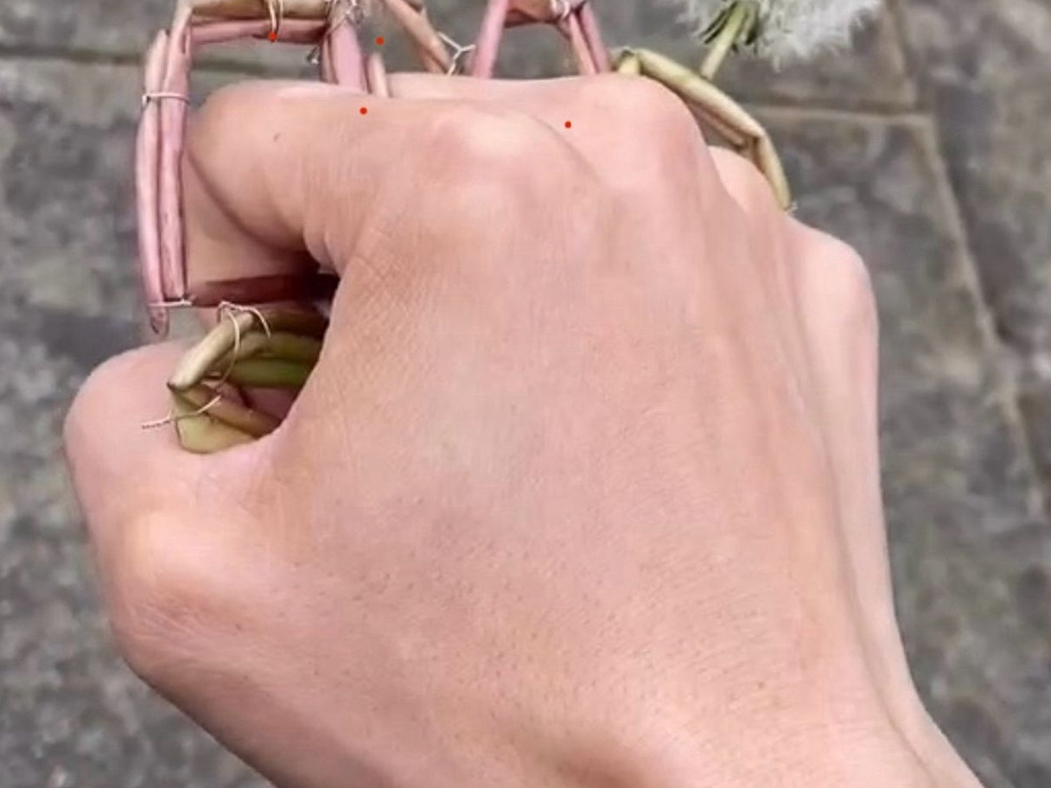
The pink dandelion stem near (150, 184) length? Report lengths in millimeters. Roughly is fine. Digits only. 43
Guess how far the pink dandelion stem near (150, 184) is from the lens. Report lengths in millimeters. Roughly is fine. Digits only. 431
